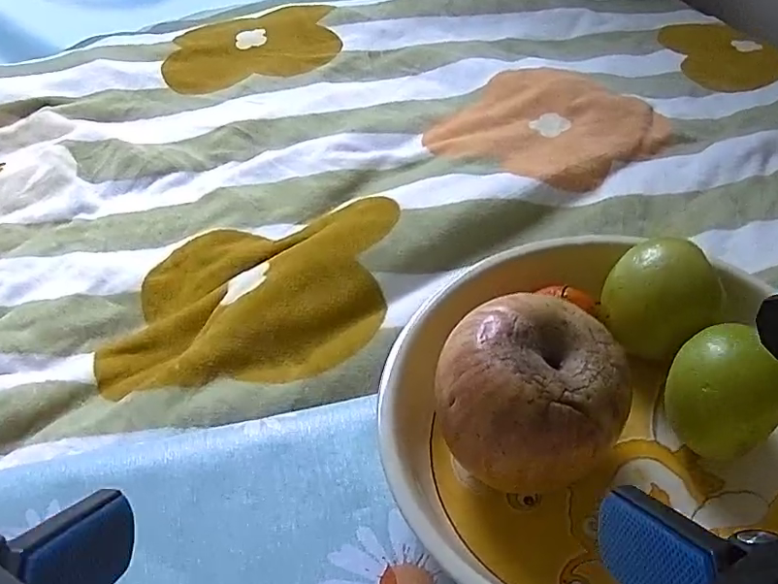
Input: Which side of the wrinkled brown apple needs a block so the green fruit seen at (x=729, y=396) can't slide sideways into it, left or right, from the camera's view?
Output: right
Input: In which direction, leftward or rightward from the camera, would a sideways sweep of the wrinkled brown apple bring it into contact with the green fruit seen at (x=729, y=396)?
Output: rightward
